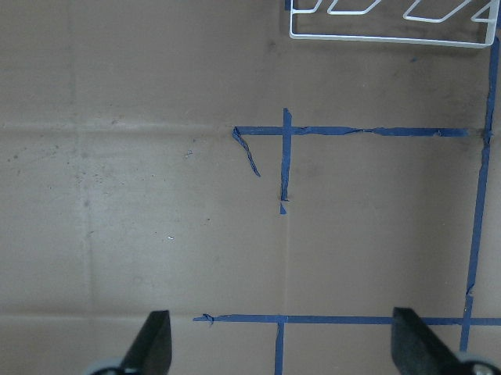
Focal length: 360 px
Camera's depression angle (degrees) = 81
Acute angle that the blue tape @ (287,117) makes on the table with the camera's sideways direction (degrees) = 88
